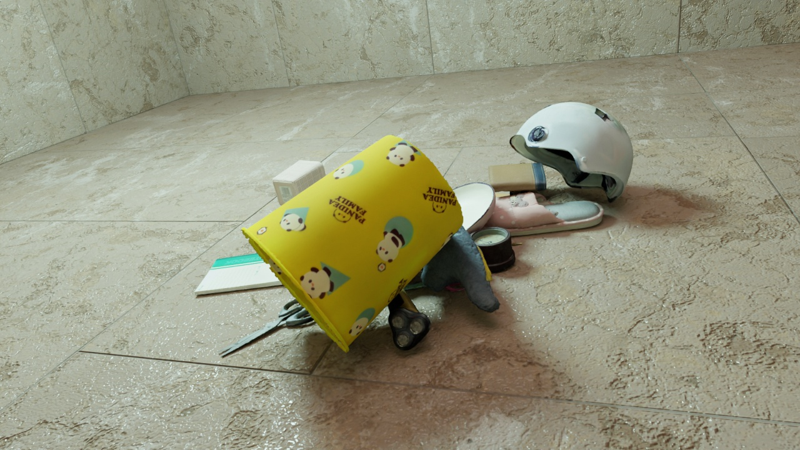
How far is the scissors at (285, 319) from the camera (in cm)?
93.5
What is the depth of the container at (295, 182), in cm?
146.3
